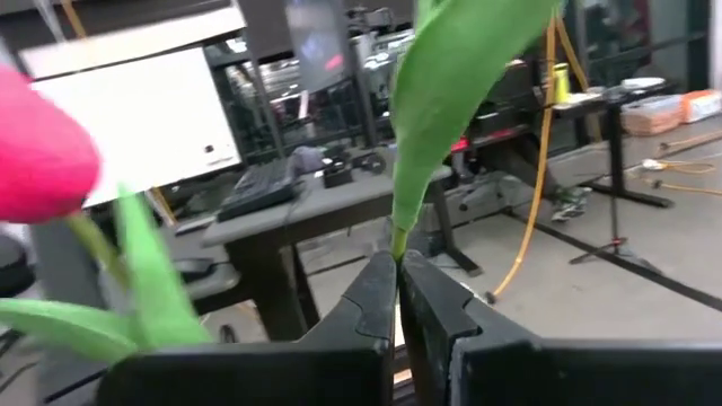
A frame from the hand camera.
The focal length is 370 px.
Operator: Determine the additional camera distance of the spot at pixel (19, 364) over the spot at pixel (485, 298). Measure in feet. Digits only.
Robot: 1.4
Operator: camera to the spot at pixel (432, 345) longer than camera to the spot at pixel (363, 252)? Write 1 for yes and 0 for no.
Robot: 0
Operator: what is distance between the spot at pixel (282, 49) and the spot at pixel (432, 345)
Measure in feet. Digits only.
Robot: 11.1
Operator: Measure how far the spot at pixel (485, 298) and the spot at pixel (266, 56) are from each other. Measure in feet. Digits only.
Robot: 8.4
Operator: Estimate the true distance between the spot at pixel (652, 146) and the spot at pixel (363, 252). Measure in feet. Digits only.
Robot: 9.8
